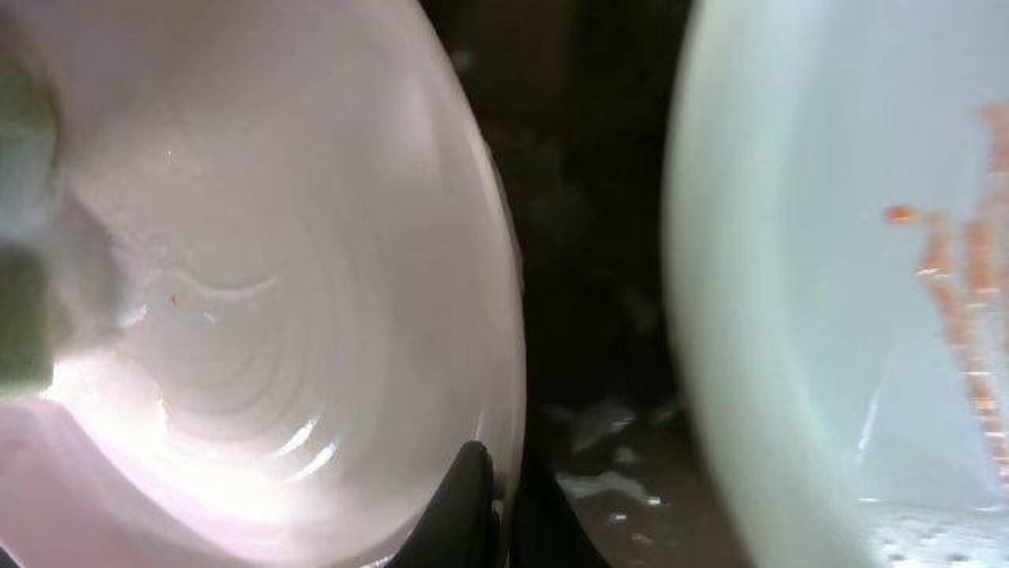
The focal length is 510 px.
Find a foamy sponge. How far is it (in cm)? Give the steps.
Location: (26, 101)
Endpoints: (28, 70), (28, 393)
Span in pixels = 393 - 70 = 323 px
Real span ≈ 8.1 cm
Distance from the camera = focal length * real span / span in pixels = 510 * 8.1 / 323 = 12.8 cm
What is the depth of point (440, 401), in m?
0.101
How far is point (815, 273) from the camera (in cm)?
7.8
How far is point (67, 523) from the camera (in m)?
0.138
